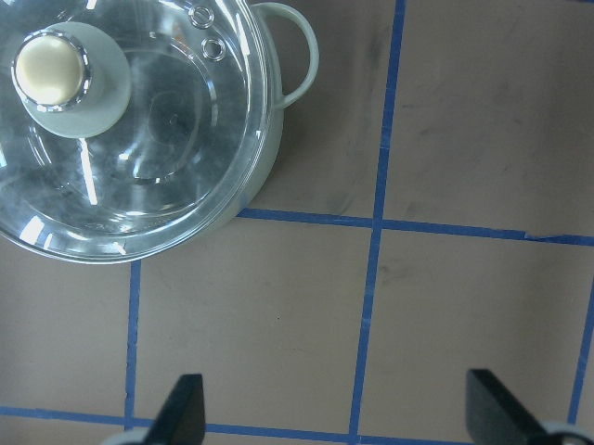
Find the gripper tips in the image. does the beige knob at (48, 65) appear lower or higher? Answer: Higher.
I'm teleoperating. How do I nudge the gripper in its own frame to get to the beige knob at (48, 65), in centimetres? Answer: 14.8 cm left / 13.7 cm up / 8.5 cm forward.
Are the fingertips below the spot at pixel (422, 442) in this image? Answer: No.
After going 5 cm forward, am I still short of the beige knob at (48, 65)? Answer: Yes.
